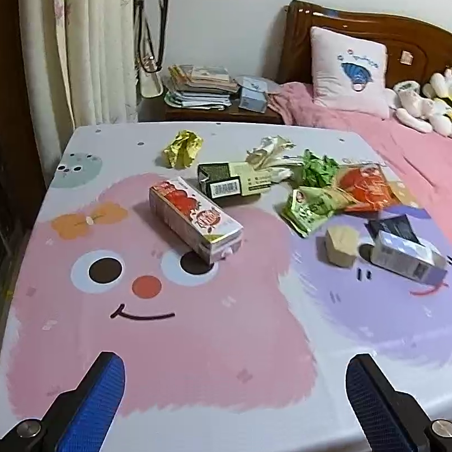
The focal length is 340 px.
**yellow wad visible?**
Yes.

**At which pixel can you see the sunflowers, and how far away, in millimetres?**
No sunflowers in view, so I can't say.

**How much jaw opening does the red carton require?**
Approximately 63 mm.

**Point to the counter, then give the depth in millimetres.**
164,363, 332 mm

